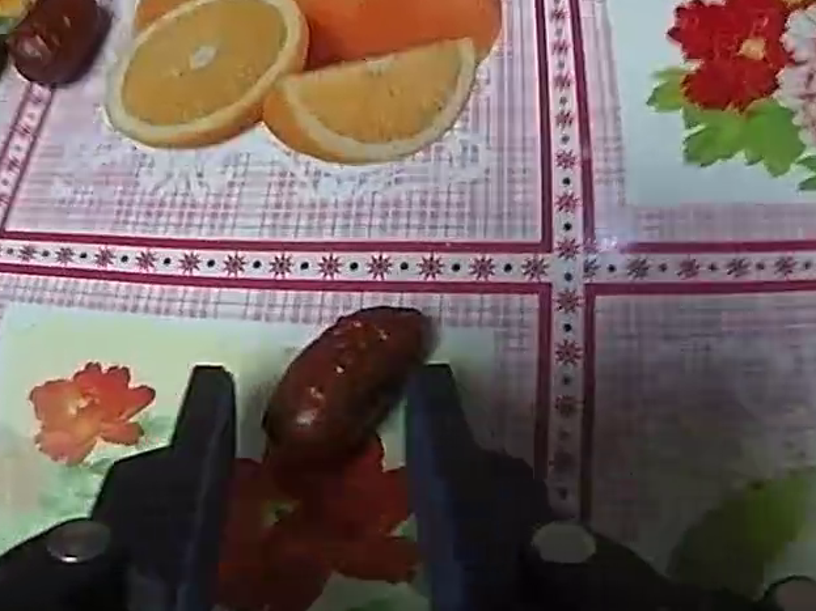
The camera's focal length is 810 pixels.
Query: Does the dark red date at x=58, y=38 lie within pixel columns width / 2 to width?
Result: no
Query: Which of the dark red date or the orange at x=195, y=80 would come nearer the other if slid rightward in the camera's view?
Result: the dark red date
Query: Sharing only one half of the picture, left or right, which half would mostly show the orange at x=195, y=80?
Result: left
